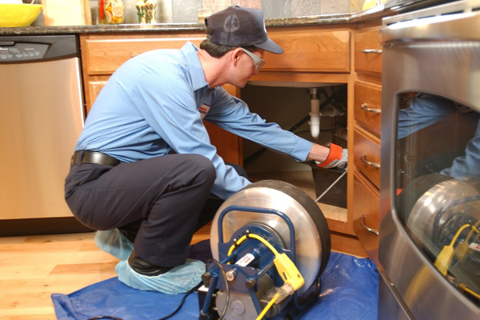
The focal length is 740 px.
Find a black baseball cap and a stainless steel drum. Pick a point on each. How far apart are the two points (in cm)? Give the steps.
Black baseball cap: pixel (241, 29), depth ≈ 256.9 cm
Stainless steel drum: pixel (294, 210), depth ≈ 234.6 cm
Offset across the image ≈ 63.6 cm
Depth offset = 256.9 - 234.6 = 22.3 cm
Distance = √(offset across the image² + depth offset²) = √(63.6² + 22.3²) = 67.4 cm
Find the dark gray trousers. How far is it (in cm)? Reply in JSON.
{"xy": [146, 202], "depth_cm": 254.7}
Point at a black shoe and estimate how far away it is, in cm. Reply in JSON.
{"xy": [146, 266], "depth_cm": 267.5}
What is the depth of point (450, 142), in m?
1.791
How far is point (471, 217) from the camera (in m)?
1.740
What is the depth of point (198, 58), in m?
2.680
